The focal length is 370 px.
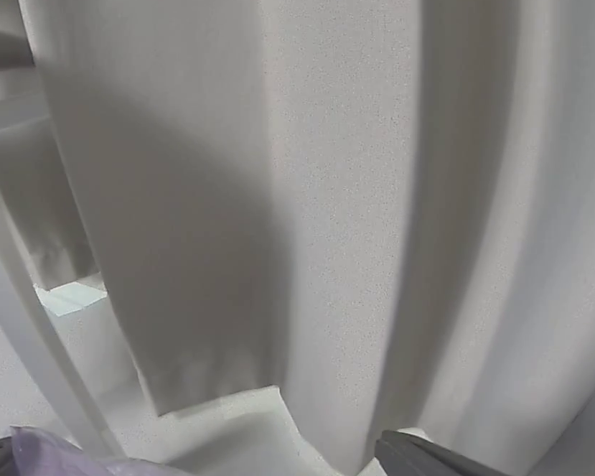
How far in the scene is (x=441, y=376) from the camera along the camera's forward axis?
1.077ft

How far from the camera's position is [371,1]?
0.510ft

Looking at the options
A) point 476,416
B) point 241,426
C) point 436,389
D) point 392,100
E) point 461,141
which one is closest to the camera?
point 392,100

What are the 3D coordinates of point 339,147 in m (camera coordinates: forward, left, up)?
(0.213, -0.025, 0.051)

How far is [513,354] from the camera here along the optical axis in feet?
0.77

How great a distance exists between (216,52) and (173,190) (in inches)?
4.27

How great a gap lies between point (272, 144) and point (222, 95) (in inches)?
2.07

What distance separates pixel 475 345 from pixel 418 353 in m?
0.05

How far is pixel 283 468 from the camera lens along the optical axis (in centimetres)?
36.7

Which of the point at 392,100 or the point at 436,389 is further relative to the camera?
the point at 436,389

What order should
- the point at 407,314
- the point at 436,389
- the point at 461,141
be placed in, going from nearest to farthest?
1. the point at 461,141
2. the point at 407,314
3. the point at 436,389

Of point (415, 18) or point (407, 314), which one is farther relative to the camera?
point (407, 314)

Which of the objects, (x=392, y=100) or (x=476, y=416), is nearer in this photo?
(x=392, y=100)

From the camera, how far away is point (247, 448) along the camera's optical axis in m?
0.39

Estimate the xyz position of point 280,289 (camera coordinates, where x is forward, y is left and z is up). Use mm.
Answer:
(340, 14, -47)

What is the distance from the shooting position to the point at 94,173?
0.793ft

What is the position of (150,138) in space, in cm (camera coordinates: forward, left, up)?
(25.1, 10.4, 7.4)

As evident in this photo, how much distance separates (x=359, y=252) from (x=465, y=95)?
104mm

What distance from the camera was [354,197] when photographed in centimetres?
21.5

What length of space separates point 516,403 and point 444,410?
0.12 meters

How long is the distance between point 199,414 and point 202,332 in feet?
0.47

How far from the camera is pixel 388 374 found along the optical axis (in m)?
0.26

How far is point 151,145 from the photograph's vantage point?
253 mm
